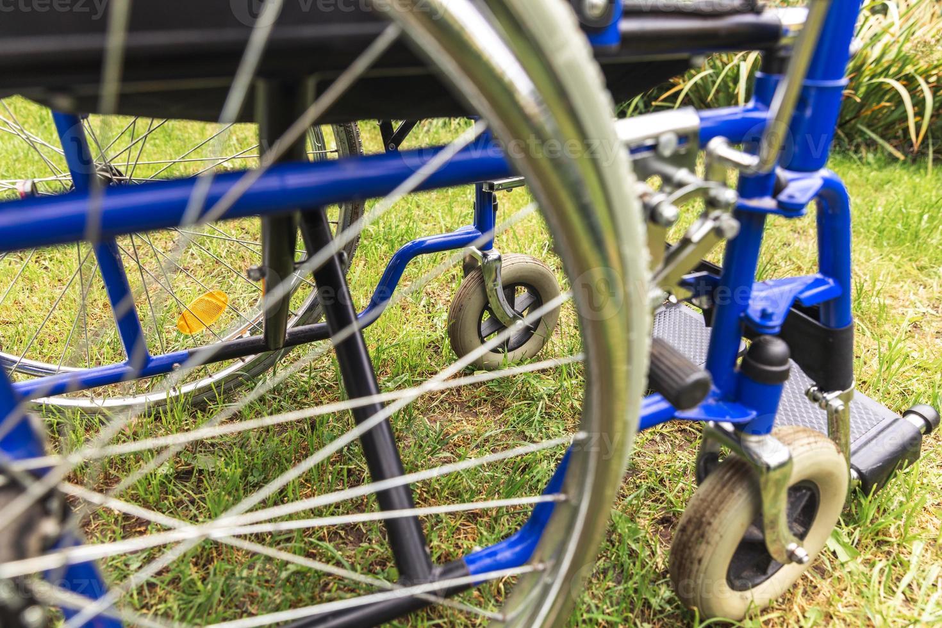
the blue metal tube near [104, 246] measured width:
23 mm
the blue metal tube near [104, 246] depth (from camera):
971 mm
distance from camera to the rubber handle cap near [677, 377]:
757 mm
